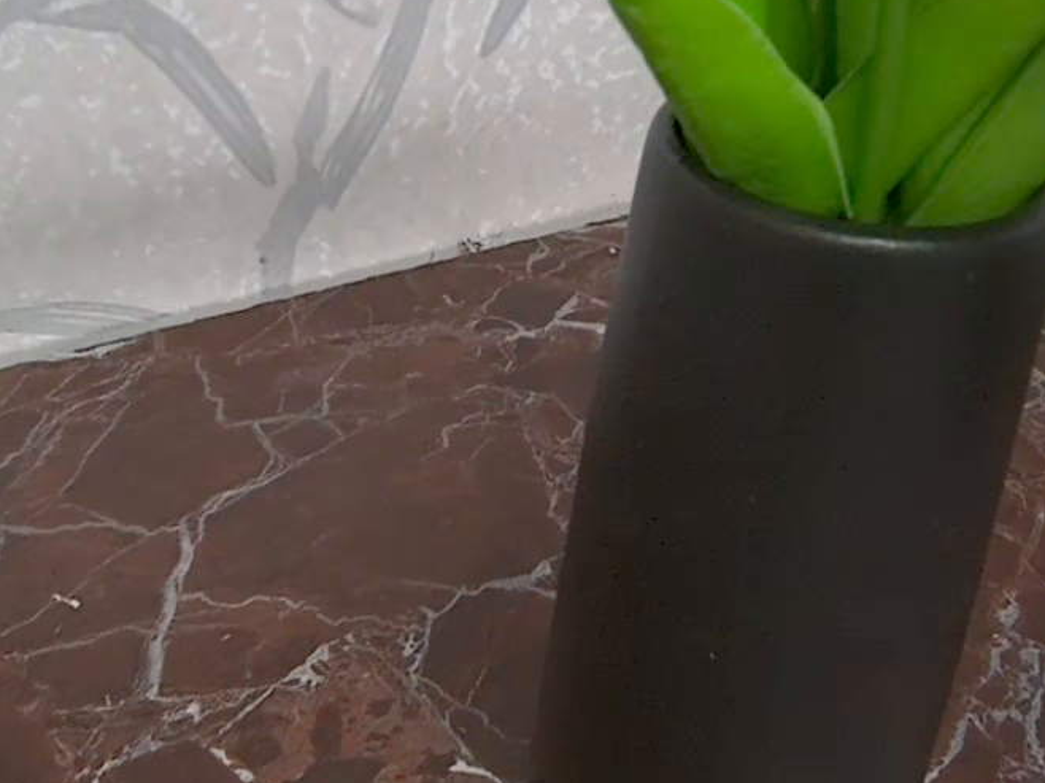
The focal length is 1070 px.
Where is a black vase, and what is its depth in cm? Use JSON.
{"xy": [817, 356], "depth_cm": 17.6}
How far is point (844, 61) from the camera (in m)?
0.181
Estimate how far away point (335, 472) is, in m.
0.451
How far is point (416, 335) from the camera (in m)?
0.530
